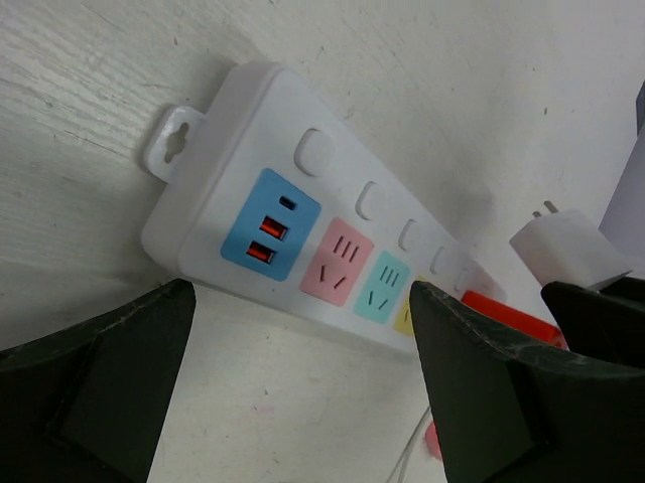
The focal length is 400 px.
In this image, which is closer: the white power strip at (278, 211) or the plug at (558, 246)?
Answer: The closer one is the white power strip.
Wider than 0.04 meters? I mean the plug at (558, 246). (yes/no)
Answer: Yes.
